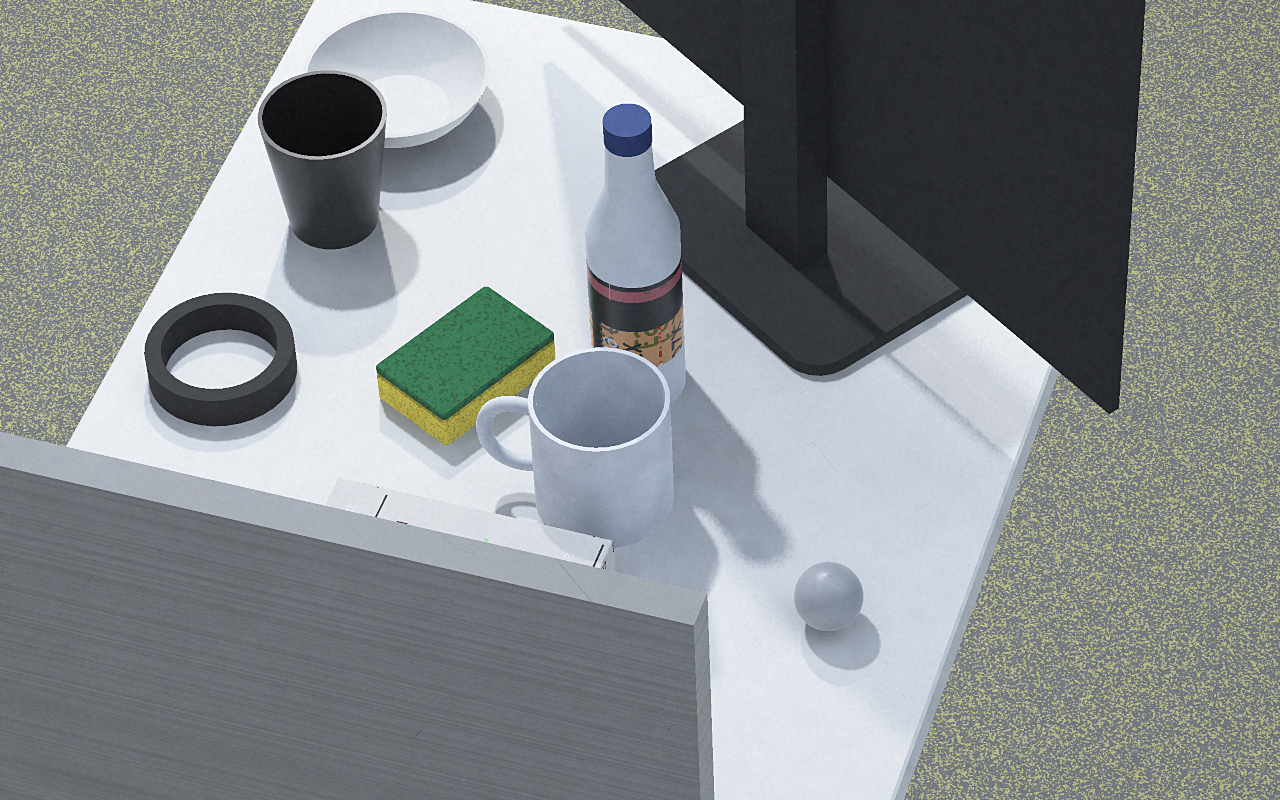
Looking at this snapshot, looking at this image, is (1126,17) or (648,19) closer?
(1126,17)

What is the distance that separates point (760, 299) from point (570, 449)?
9.74 inches

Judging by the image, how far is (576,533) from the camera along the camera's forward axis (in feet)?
9.09

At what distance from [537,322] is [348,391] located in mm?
131

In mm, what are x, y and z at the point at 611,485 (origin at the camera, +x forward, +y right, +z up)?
(2776, -18, -53)

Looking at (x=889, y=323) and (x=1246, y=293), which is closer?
(x=889, y=323)

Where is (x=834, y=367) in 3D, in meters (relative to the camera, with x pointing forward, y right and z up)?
(2.909, 0.126, 0.021)

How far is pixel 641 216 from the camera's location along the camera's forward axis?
278.3cm

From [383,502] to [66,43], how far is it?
1.45 m

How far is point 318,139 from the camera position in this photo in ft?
9.90

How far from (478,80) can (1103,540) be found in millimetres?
846

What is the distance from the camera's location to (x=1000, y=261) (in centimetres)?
279.5

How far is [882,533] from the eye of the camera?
9.252ft

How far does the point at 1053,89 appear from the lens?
2645 millimetres

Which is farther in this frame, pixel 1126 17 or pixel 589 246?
pixel 589 246

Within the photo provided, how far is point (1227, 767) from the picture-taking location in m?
3.52

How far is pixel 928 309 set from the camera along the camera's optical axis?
2.94 meters
